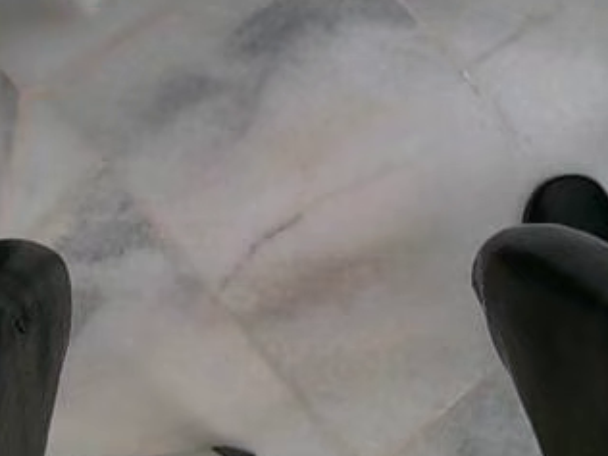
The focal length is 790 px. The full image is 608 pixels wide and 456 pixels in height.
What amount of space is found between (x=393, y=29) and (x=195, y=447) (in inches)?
16.22

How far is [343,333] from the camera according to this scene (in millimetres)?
688

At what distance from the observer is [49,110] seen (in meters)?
0.720

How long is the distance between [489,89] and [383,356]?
24.3 centimetres

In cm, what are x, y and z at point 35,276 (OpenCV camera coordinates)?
(-3.1, 0.6, 8.7)

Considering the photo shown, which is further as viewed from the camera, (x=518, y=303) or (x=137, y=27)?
(x=137, y=27)

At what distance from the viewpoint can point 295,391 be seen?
69.5cm

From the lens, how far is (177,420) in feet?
2.332

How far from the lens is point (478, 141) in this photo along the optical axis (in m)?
0.666

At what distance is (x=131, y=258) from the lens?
71.2 cm

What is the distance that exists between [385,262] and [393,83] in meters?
0.153

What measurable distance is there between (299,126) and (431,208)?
0.135 meters

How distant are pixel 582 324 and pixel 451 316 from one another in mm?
605

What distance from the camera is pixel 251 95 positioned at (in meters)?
0.691

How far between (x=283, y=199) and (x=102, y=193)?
0.171 m

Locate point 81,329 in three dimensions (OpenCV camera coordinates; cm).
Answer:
(-21.0, 9.7, 72.2)

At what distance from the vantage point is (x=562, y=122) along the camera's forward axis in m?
0.658

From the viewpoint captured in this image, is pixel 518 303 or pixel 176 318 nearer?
pixel 518 303

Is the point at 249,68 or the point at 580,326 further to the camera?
the point at 249,68

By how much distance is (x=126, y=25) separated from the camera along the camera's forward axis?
707 millimetres

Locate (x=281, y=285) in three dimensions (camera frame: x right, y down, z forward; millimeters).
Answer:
(-21, 51, 694)
